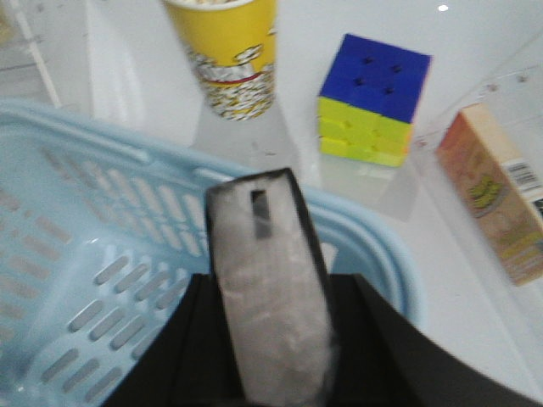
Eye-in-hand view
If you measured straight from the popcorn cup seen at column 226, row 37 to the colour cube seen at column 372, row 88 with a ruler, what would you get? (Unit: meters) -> 0.140 meters
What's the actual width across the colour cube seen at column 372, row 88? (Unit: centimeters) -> 8.6 centimeters
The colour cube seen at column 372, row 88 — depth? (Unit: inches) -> 15.3 inches
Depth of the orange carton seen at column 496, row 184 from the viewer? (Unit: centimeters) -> 36.7 centimeters
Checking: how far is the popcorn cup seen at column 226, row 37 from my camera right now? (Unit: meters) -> 0.358 meters
